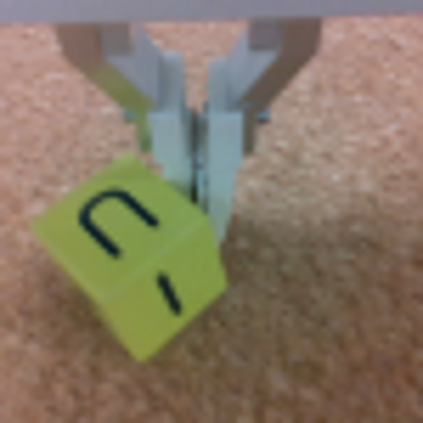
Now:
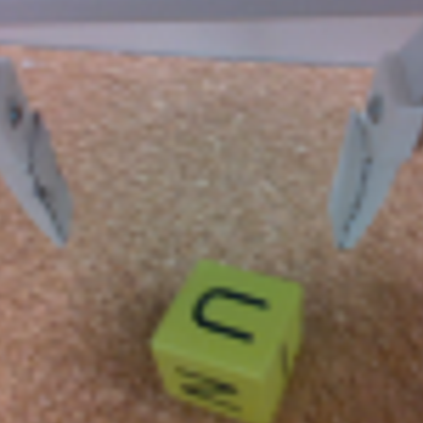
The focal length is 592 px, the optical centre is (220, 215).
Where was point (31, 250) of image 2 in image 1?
out of view
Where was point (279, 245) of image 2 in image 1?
hidden
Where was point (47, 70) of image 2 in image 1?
out of view
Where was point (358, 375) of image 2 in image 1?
[255, 305]
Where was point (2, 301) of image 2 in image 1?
out of view
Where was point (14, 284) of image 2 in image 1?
out of view
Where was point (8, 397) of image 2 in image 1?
out of view
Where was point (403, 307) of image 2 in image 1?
[313, 236]
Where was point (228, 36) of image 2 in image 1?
out of view
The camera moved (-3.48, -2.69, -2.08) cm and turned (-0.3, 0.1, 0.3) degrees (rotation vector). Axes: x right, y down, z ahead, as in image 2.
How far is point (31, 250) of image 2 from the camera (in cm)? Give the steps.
Same point in image 1: out of view, so can't triangulate
Depth by eye ≈ 24.5 cm
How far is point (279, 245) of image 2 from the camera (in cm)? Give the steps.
Same point in image 1: hidden, so can't triangulate
Depth by eye ≈ 23.4 cm
